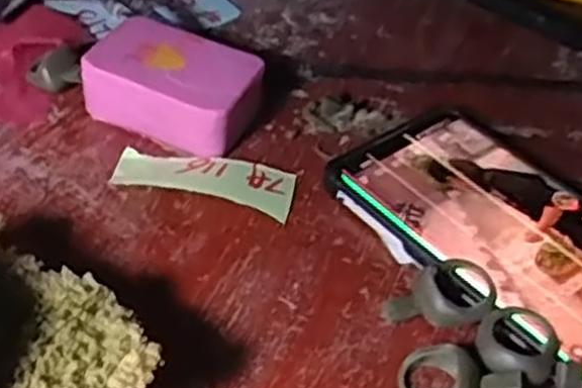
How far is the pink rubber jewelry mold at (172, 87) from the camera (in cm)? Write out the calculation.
Edges: (82, 57), (255, 118)
Actual span ≈ 8.0 cm
Span in pixels = sqrt((255 - 82)^2 + (118 - 57)^2) = 183 px
Focal length ≈ 780 px
Depth = focal length * actual span / span in pixels = 780 * 8.0 / 183 = 34.1 cm
